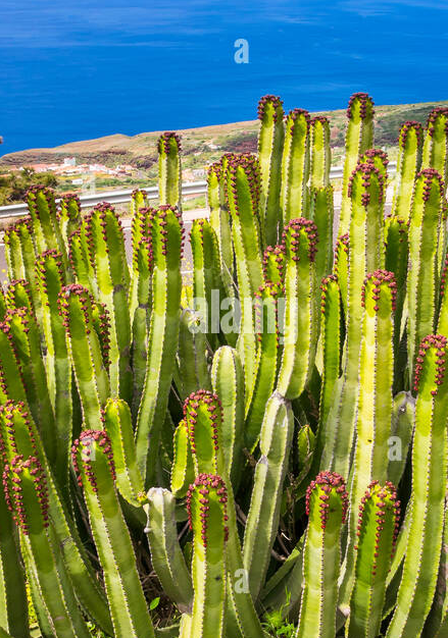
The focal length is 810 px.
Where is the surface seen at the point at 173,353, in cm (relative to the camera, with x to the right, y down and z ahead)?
(-26, 18, 430)

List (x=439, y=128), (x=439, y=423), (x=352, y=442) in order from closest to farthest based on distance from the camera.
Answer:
(x=439, y=423) → (x=352, y=442) → (x=439, y=128)

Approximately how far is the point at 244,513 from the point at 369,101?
259 centimetres

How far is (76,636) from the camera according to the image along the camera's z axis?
12.0ft

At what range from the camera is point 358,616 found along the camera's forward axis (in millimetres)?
3698

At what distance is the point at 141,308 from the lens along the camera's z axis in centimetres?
448

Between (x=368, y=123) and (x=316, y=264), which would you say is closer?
(x=316, y=264)

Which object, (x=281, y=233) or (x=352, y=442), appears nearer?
(x=352, y=442)

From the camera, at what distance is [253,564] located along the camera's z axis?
3893mm

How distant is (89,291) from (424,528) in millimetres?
1971

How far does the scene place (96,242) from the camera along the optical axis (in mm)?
4408

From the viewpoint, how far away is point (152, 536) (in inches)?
145

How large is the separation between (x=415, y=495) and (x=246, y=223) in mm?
1866

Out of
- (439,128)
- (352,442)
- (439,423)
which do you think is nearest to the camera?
(439,423)

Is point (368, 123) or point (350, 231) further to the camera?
point (368, 123)

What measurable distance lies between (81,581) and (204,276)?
1.86m

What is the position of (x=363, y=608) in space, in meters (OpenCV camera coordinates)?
(0.64, 1.32, 3.62)

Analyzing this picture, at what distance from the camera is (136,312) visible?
4.46 metres

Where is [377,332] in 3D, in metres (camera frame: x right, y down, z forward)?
(0.64, 0.06, 3.40)

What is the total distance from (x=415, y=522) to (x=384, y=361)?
73cm

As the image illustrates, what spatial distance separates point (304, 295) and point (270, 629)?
5.56 feet

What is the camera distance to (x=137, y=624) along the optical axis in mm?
3571

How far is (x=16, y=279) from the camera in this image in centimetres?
507
